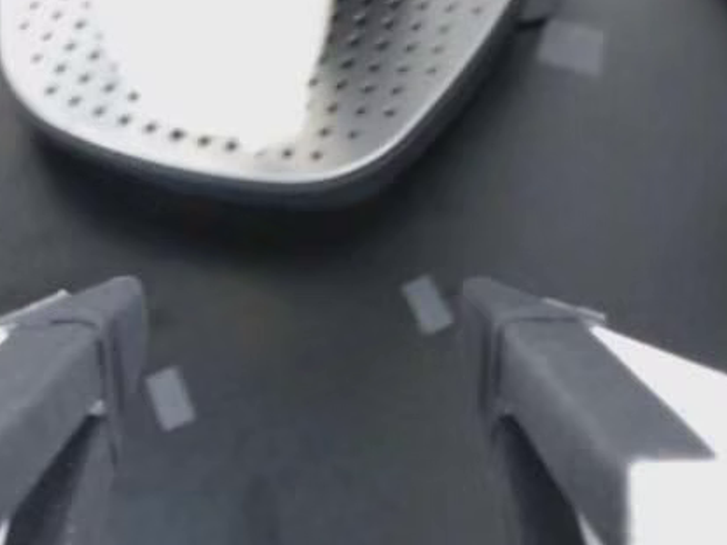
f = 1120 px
Prompt: Between the spot at 602,406 and the spot at 565,72, which is at greater depth?
Response: the spot at 565,72

Prompt: Between the spot at 556,137 and the spot at 159,463, which is at greater depth?
Response: the spot at 556,137

Prompt: What distance separates the spot at 364,385 from the spot at 556,137?
Response: about 116 millimetres

Prompt: What distance is there between the spot at 56,292 and the spot at 602,406?
Response: about 308 millimetres

Prompt: Can you estimate how far the spot at 159,463 is from the spot at 565,72?
Response: about 202 millimetres

Prompt: depth of the spot at 154,240
Response: about 376 millimetres

Prompt: Depth reading at the spot at 56,292?
Response: about 366 millimetres

Prompt: The spot at 364,385 — depth?
Response: about 357 millimetres

